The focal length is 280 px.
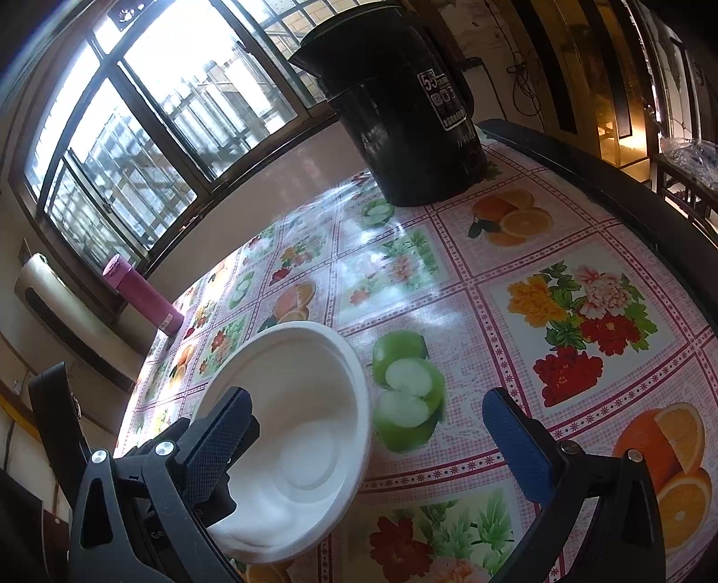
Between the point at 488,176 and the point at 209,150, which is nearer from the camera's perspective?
the point at 488,176

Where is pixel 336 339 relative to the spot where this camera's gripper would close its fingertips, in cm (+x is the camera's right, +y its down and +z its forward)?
(-1.7, -2.0, 1.8)

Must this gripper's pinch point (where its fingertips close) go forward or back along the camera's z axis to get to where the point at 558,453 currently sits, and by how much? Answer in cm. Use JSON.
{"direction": "back", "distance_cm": 7.0}

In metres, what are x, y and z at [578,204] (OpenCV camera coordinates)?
(0.191, -0.094, 0.181)

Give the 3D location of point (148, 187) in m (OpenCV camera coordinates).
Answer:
(-1.195, -0.665, 1.053)

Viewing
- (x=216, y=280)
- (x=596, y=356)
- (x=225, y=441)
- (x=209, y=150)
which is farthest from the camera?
(x=209, y=150)

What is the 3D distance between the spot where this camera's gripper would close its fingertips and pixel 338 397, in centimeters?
5.5

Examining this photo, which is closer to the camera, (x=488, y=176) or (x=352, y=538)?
(x=352, y=538)

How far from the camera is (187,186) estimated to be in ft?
3.648

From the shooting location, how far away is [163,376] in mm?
403

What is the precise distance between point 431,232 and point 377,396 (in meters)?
0.169

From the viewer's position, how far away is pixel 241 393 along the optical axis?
0.100 m

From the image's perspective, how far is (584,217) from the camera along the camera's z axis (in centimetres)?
17.0

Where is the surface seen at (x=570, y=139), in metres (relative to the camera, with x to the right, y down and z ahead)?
(0.893, -0.743, 0.785)

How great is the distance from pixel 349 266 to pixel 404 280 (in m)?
0.082

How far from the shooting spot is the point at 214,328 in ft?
1.270

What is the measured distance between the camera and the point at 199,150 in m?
1.009

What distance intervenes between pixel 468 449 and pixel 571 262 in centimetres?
14.5

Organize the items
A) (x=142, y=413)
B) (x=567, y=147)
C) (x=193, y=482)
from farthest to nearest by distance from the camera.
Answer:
(x=142, y=413) → (x=567, y=147) → (x=193, y=482)

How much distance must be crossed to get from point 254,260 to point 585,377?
498mm

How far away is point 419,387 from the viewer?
165mm

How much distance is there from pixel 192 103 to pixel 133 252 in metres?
0.977

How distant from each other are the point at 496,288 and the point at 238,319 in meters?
0.324

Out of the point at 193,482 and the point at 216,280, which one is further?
the point at 216,280

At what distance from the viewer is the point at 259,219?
3.738ft

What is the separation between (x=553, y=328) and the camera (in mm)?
139

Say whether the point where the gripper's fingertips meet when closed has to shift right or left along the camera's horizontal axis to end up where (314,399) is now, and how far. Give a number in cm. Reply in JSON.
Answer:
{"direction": "left", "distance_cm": 3.8}
